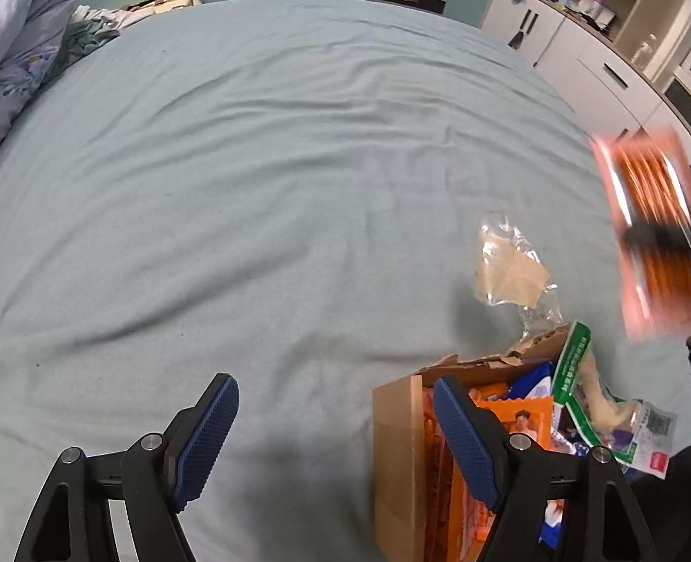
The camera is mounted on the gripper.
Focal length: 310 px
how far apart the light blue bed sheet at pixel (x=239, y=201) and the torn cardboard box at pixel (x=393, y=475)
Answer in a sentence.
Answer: It's about 24.6 cm.
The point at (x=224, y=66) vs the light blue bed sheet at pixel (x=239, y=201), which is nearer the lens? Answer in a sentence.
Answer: That would be the light blue bed sheet at pixel (x=239, y=201).
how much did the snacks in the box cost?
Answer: can't tell from the photo
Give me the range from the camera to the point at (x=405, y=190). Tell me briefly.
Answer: 29.9 cm from the camera.
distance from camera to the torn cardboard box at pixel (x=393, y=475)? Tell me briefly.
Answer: Around 16.3 cm.
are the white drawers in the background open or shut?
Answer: they look shut
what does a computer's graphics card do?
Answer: it handles the work of drawing images and video for the screen.
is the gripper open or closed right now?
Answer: the gripper is open, with a wide gap between its two fingers.
